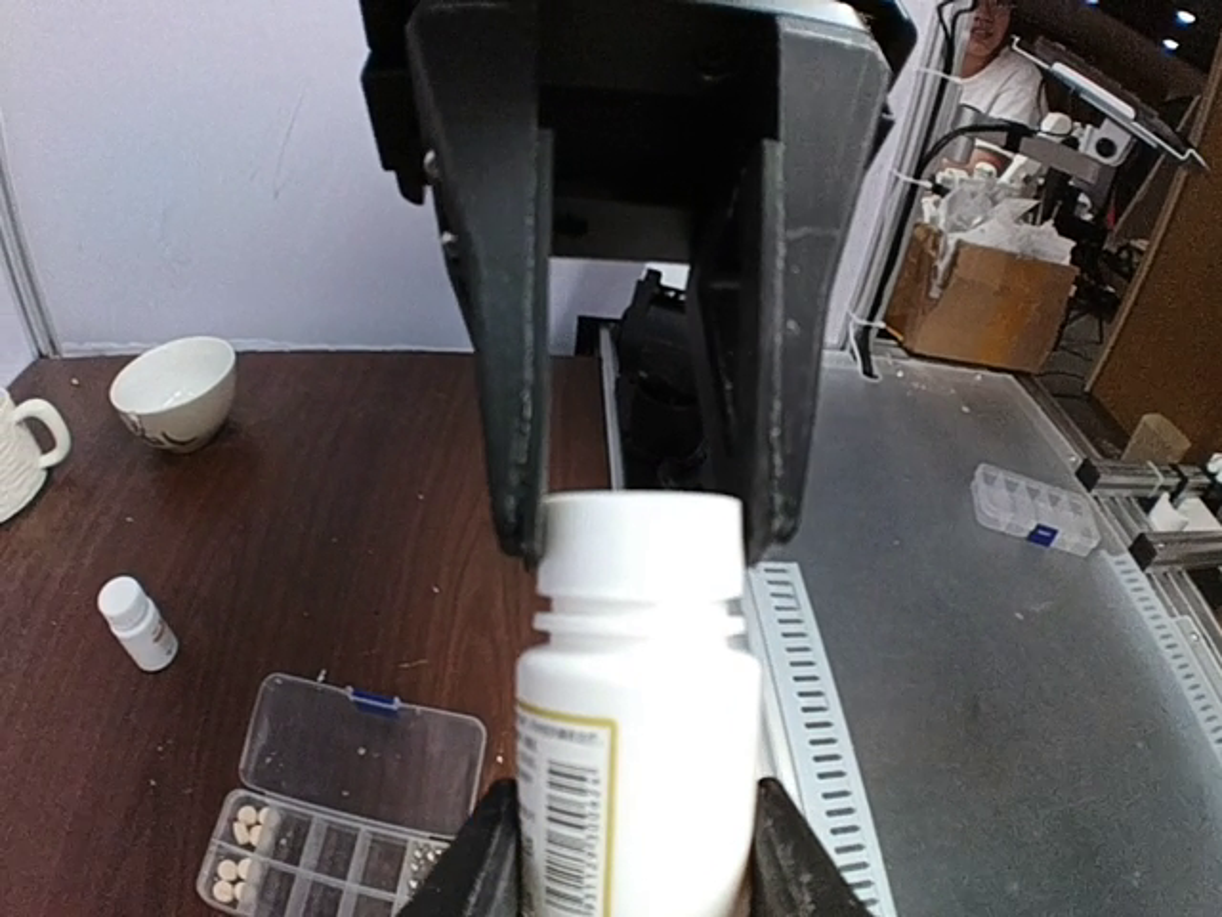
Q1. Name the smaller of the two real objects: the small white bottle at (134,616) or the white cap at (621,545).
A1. white cap

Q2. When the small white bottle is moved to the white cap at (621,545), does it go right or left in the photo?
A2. right

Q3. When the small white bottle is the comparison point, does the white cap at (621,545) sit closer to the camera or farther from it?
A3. closer

